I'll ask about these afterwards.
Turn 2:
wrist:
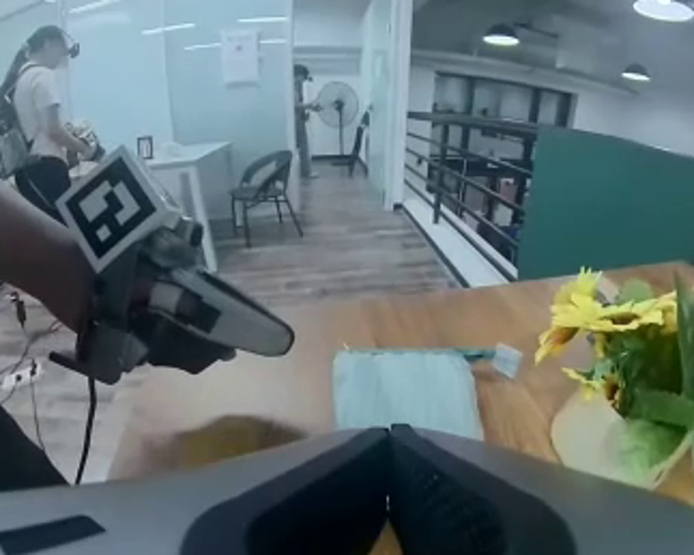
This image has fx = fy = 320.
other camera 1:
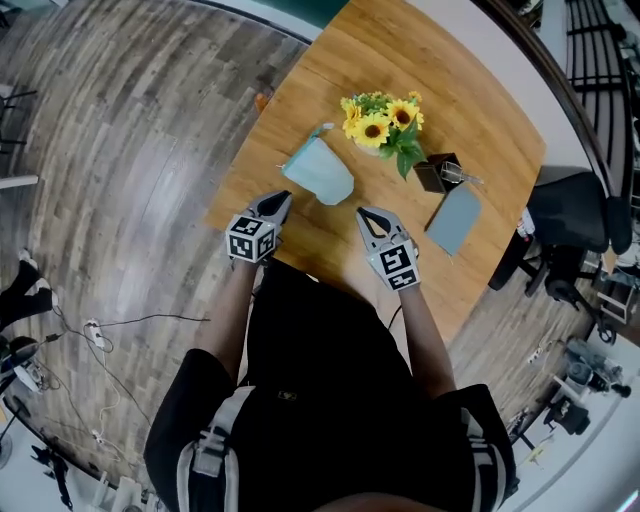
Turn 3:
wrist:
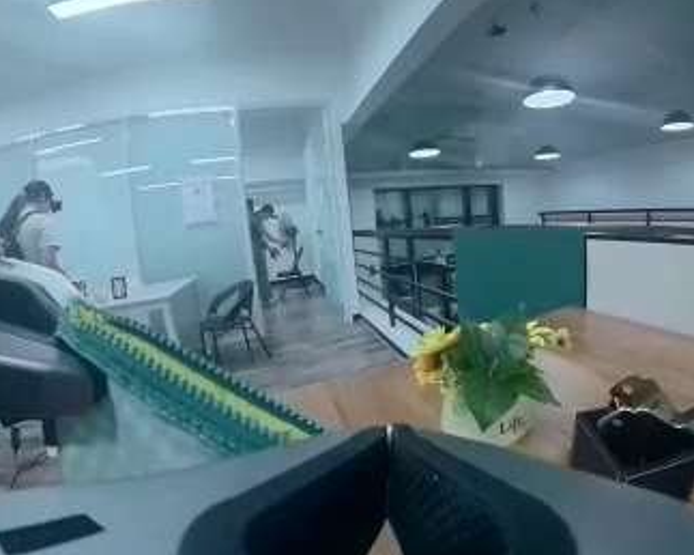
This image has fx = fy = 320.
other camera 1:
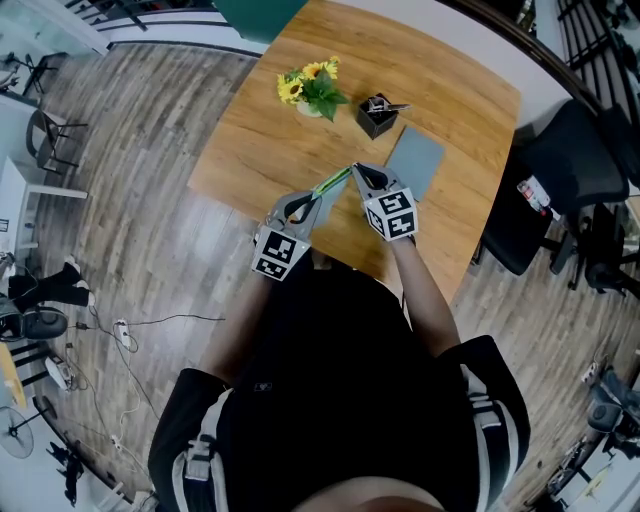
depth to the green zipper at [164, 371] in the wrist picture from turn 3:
12 centimetres
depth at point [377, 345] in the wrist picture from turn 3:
278 centimetres
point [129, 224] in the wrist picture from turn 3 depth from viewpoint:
271 centimetres
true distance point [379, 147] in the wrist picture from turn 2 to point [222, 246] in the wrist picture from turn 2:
189 centimetres
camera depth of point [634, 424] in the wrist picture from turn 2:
15 centimetres
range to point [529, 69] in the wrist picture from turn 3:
338 centimetres
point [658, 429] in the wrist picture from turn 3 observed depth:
17 centimetres
